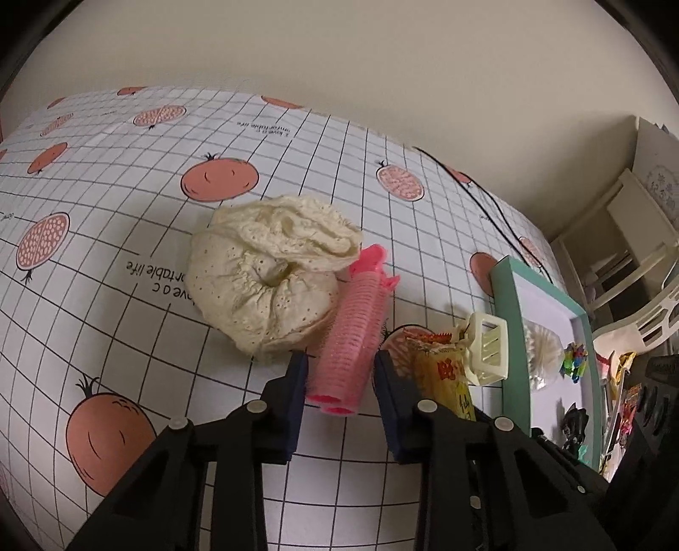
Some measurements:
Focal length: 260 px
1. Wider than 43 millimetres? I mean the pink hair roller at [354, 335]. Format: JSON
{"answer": false}
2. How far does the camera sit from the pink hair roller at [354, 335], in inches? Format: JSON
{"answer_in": 4.9}
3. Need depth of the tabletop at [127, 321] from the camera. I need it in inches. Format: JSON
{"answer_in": 4.6}
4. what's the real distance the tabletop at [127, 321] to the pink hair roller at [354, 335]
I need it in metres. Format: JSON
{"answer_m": 0.133}
